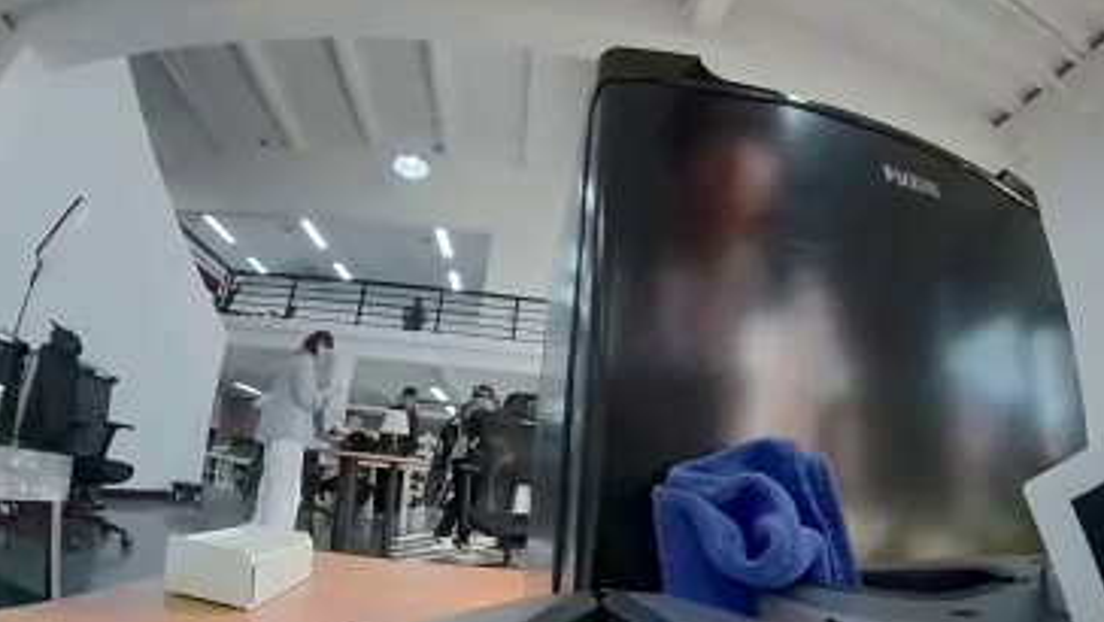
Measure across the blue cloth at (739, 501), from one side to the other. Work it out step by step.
Physical span ≈ 5.5 cm
Opposite edges: (726, 450), (763, 591)
Apparent span = √((763 - 726)² + (591 - 450)²) = 146 px
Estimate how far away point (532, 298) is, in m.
6.01
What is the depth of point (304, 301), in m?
5.81
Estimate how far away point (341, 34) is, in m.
1.46
